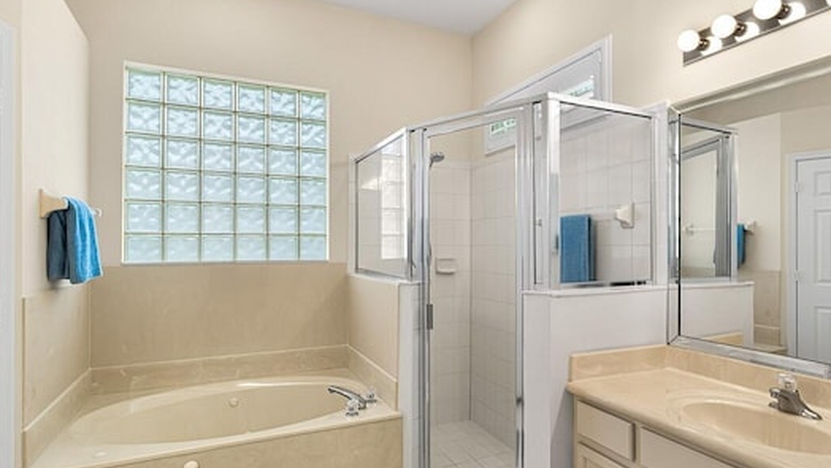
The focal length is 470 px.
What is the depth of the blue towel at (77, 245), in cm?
202.7
